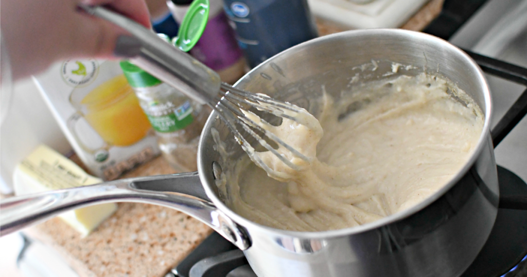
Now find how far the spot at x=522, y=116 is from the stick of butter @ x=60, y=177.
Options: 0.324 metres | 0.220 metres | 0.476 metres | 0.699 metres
0.476 metres
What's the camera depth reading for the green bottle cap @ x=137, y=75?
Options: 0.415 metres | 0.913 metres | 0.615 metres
0.615 metres
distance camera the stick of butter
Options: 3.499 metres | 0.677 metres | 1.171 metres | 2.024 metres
0.677 metres
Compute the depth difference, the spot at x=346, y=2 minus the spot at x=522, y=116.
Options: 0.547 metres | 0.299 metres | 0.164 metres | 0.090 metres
0.164 metres
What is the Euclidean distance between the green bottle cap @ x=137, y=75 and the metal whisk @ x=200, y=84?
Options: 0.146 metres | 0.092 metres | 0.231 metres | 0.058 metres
0.146 metres
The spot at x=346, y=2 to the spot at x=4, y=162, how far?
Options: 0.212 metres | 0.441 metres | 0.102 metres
0.441 metres
